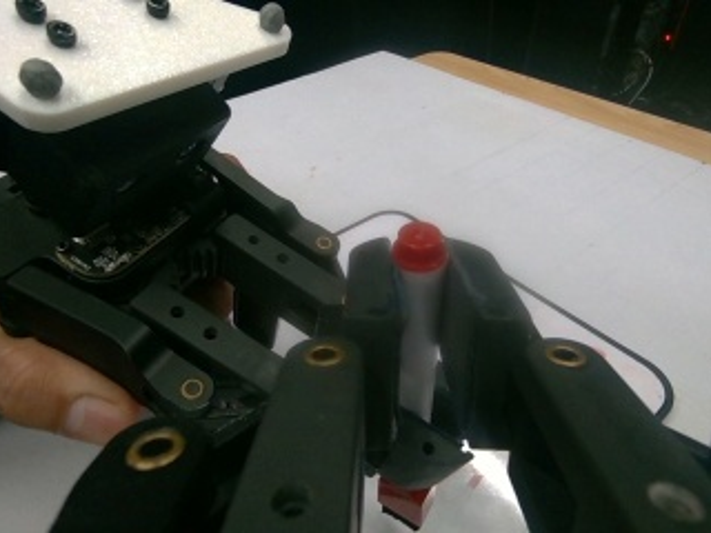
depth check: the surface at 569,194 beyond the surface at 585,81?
no
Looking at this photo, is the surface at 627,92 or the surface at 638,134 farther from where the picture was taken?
the surface at 627,92
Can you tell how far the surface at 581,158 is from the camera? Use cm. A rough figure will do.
about 38 centimetres
